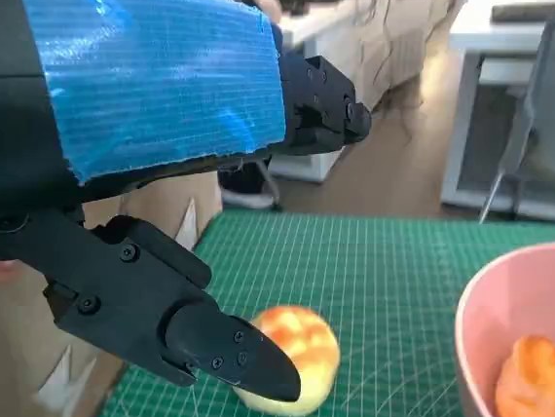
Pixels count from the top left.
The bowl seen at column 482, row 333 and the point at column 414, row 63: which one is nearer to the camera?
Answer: bowl seen at column 482, row 333
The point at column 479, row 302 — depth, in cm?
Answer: 22.1
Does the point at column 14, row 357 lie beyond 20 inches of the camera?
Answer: nope
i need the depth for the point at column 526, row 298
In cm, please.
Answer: 24.7
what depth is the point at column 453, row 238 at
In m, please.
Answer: 0.402
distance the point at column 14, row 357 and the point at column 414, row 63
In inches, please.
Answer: 132.4
